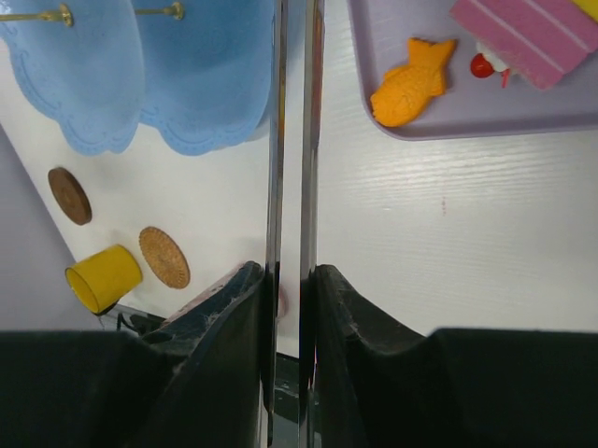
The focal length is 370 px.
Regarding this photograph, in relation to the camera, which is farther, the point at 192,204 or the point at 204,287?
the point at 204,287

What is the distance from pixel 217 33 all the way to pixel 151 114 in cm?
13.3

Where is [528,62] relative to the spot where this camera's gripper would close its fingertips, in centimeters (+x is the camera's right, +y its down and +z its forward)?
(11.8, -9.8, 3.2)

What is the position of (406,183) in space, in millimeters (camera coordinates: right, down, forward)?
(85, -29, 281)

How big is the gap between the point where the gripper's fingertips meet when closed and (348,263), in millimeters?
210

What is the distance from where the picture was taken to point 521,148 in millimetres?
226

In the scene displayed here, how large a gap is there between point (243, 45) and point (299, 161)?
10.7 centimetres

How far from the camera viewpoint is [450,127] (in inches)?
9.52

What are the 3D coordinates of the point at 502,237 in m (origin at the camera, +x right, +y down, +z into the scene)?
(0.145, 0.012, 0.257)

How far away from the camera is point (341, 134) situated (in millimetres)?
294

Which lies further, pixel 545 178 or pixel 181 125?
pixel 181 125

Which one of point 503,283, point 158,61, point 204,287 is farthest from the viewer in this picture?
point 204,287

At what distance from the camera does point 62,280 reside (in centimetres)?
81.4

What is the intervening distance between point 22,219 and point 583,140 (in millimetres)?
912

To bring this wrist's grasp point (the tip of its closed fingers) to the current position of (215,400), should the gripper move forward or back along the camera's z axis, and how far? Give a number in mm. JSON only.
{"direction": "back", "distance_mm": 92}

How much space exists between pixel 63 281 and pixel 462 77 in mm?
889

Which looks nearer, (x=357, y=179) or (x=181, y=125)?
(x=357, y=179)

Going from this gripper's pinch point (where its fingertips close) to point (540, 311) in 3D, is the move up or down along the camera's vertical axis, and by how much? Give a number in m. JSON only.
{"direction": "down", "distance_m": 0.047}

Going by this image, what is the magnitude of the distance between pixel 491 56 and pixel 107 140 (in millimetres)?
263

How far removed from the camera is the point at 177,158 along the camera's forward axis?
0.428 meters

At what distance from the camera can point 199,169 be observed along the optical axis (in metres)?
0.415

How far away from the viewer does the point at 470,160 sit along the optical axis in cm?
24.6

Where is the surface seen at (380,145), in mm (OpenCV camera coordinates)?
(64, -58, 278)

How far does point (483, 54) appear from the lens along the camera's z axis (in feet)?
0.636

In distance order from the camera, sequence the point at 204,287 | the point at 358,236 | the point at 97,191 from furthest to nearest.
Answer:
the point at 97,191, the point at 204,287, the point at 358,236

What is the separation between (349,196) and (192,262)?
0.947 ft

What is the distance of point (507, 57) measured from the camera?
0.605ft
